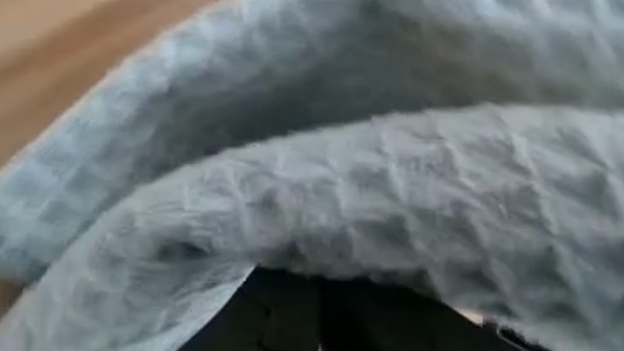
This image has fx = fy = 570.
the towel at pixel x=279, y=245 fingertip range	3 cm
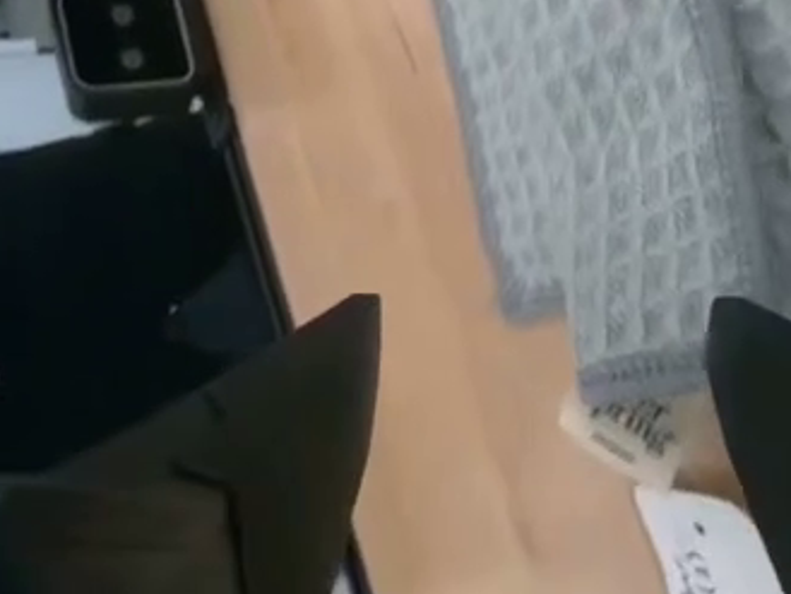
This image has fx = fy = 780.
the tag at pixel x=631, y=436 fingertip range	6 cm
